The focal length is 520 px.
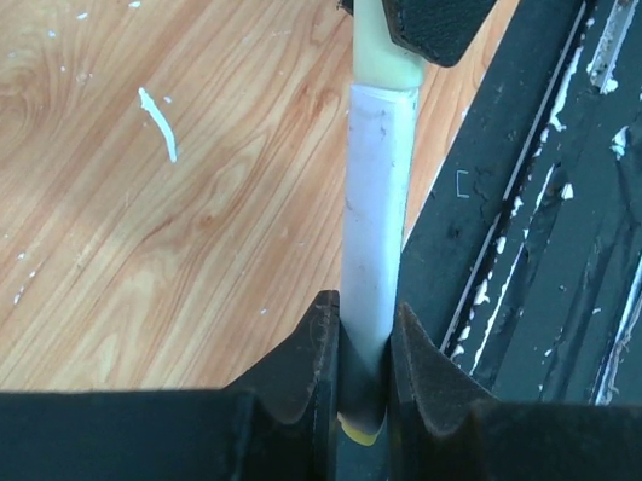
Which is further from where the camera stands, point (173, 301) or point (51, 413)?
point (173, 301)

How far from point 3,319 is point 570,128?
0.244 m

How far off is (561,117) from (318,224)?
0.413 ft

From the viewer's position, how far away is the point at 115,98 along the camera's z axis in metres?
0.214

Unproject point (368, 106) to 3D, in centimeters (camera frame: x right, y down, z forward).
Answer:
(0.8, -2.3, 8.8)

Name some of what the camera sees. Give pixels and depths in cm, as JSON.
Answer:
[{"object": "white-barrelled pen", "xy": [379, 226], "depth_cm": 10.0}, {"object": "cap", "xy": [379, 63], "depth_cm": 8.4}]

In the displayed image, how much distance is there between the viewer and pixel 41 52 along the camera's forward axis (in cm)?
21.6

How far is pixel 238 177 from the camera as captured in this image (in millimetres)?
212

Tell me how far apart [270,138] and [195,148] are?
0.098 feet

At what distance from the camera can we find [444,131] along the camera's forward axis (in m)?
0.225

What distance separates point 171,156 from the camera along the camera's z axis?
211 mm

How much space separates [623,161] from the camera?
231 mm

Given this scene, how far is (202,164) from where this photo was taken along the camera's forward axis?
211mm

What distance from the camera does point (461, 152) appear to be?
227 millimetres

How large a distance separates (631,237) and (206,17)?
210mm

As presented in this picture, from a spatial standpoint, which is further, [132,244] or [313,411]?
[132,244]

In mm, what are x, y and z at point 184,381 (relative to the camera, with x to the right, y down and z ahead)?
(-49, 51, 192)

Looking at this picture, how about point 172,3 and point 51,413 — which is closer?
point 51,413
